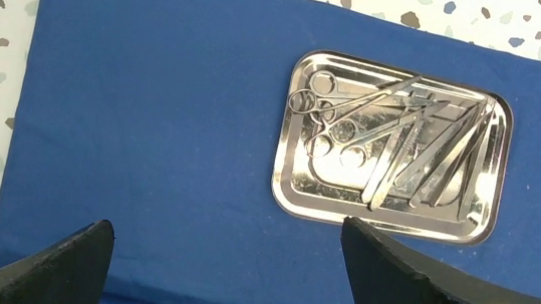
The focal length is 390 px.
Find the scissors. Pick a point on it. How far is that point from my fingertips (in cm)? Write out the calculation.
Where the fingertips would meet: at (227, 223), depth ≈ 14.8 cm
Scissors: at (328, 135), depth ≈ 38.7 cm
Ahead = object depth − fingertip depth = 38.7 − 14.8 = 23.9 cm
Right of the fingertips ≈ 8.6 cm
Down from the fingertips ≈ -4.7 cm
Total distance = √(ahead² + right² + down²) = √(23.9² + 8.6² + (-4.7)²) = 25.8 cm
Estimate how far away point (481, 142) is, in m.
0.411
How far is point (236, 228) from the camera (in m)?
0.374
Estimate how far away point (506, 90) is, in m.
0.419
